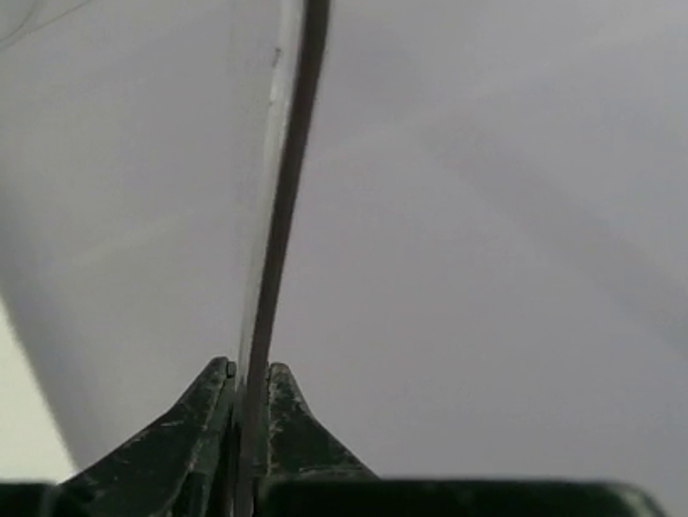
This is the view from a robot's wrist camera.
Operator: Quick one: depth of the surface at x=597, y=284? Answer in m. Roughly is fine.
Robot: 0.69 m
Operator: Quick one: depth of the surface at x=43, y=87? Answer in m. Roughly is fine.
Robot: 0.70 m
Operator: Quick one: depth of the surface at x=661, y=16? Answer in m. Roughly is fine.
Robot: 0.67 m
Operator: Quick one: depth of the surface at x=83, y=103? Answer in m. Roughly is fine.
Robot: 0.70 m
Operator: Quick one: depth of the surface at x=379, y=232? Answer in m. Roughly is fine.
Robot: 0.70 m
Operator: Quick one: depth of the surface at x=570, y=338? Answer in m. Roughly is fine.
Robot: 0.69 m
